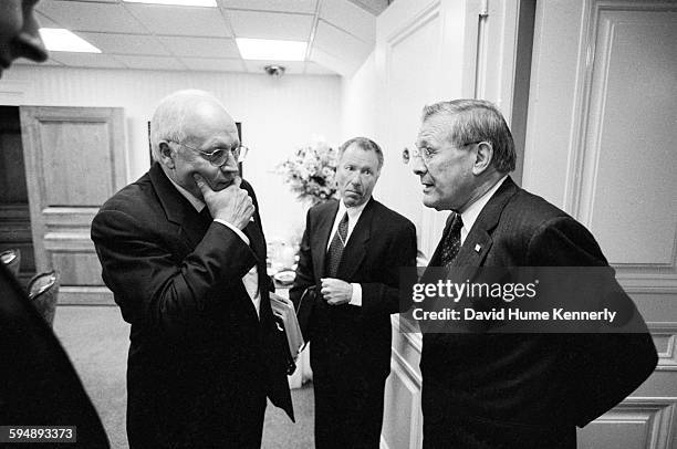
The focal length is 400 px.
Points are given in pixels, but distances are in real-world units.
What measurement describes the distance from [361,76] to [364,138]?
218 cm

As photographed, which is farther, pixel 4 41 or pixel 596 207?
pixel 596 207

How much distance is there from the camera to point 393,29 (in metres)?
1.82

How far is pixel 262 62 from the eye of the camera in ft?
13.9

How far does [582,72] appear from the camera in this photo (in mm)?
1249

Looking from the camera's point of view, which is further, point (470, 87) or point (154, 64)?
point (154, 64)

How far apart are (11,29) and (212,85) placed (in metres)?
4.89

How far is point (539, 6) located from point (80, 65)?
489 centimetres

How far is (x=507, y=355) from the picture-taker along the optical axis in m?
1.01

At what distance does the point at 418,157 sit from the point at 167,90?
14.4 ft

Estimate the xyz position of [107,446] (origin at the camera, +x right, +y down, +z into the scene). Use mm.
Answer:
(-234, 225, 406)

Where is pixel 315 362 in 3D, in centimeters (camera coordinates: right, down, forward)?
(-10, 59, 172)

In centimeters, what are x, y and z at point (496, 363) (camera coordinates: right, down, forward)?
(40, 35, 102)

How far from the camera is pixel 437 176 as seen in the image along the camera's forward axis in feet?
3.66

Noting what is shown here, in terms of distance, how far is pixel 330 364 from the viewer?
5.46 ft

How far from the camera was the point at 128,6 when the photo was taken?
274cm

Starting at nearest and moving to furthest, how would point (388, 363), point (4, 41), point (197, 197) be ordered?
point (4, 41) → point (197, 197) → point (388, 363)

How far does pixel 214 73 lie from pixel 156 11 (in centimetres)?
193

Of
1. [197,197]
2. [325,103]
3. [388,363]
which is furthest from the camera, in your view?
[325,103]

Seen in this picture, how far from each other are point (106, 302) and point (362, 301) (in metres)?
4.06

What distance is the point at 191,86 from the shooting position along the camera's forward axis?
15.7 feet

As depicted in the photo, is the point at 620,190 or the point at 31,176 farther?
the point at 31,176

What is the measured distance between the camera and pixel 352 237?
167 centimetres
